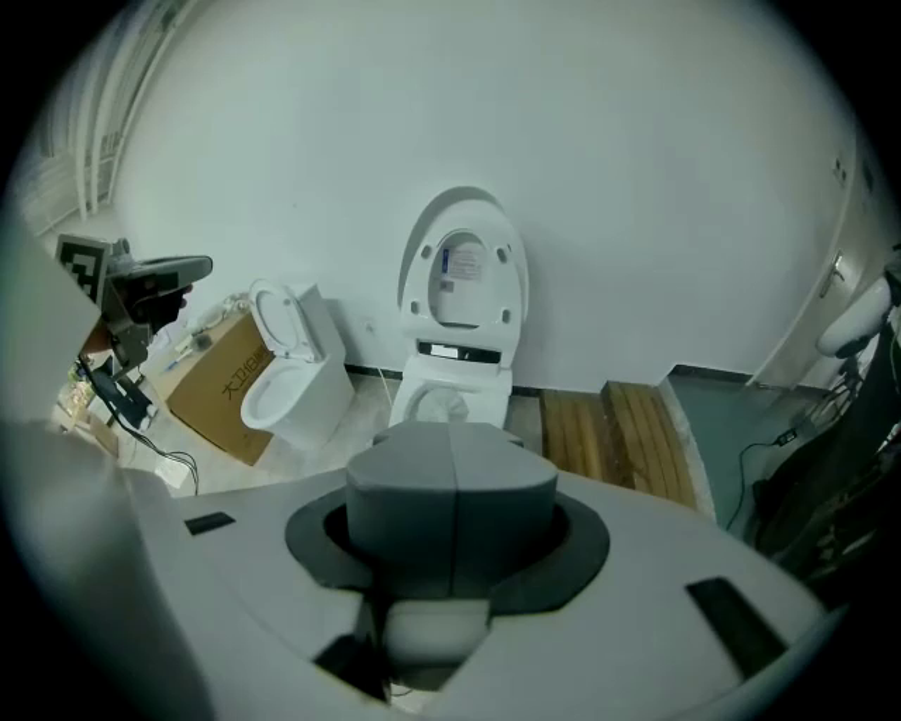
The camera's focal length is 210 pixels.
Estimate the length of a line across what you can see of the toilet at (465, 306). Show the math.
Physical size ≈ 41.3 cm
Edge pixels: (397, 302), (526, 310)
Size in pixels = sqrt((526 - 397)^2 + (310 - 302)^2) = 129 px
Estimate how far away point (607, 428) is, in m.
0.93
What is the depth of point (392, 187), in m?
0.59
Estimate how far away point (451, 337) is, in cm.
71.5
